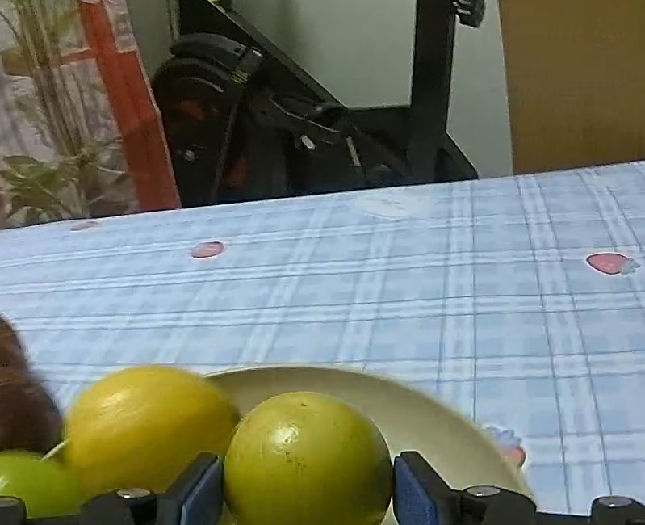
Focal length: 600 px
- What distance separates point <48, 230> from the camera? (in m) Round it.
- around 0.55 m
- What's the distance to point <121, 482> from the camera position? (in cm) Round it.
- around 19 cm
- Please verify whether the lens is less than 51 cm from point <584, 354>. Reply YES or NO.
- YES
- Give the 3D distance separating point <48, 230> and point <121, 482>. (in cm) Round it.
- around 42 cm
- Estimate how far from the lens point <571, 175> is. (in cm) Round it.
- around 44 cm
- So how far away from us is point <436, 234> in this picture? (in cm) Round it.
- around 39 cm
